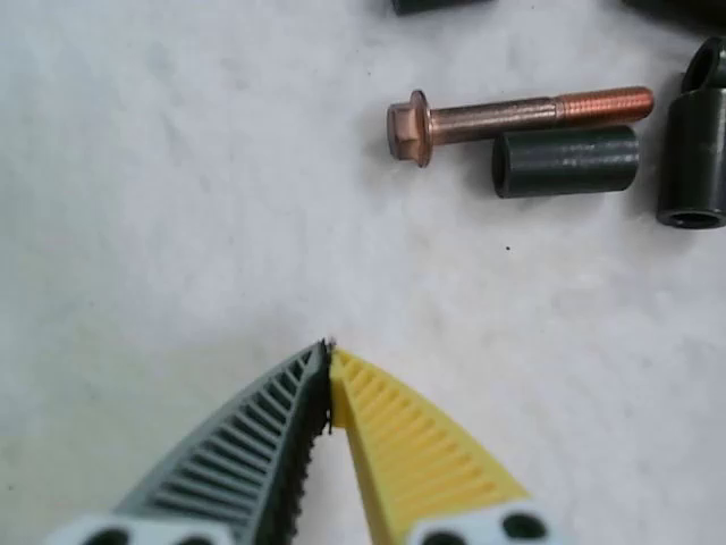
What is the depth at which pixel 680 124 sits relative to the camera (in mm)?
139

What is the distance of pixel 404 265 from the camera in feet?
0.492

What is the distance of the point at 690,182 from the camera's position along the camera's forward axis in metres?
0.134

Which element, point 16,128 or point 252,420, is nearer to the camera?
point 252,420

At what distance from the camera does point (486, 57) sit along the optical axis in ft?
0.521

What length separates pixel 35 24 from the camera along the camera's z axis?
17.6 cm

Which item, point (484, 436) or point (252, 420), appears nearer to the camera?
point (252, 420)

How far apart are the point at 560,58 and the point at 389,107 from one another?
54mm

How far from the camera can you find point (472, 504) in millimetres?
85

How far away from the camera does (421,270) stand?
0.149 m

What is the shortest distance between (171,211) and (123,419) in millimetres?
63

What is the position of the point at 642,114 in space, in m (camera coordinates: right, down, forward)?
(0.079, -0.046, 0.146)

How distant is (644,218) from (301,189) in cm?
10.0

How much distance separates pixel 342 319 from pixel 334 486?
4.6cm

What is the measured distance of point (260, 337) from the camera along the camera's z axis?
0.150m

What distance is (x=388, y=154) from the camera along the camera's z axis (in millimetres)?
156

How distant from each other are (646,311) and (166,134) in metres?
0.153

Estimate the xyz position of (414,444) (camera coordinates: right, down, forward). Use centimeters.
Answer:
(1.0, 3.3, 9.9)

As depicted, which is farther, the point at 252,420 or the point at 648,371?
the point at 648,371

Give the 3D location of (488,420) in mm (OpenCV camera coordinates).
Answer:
(34, 40, 141)
